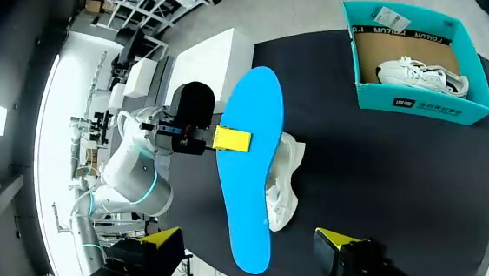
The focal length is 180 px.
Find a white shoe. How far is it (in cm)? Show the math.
Pixel: (281, 198)
Edges: (277, 230), (289, 135)
Span in the image = √((289 - 277)² + (230 - 135)²) = 96 px
Actual span ≈ 27.3 cm
Distance = focal length · actual span / span in the image = 180 · 27.3 / 96 = 51.2 cm
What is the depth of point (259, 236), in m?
0.199
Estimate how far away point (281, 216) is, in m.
0.493
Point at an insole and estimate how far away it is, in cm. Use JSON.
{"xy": [254, 111], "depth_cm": 20.0}
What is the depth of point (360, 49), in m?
0.410
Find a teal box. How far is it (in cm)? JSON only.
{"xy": [378, 100], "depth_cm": 34.3}
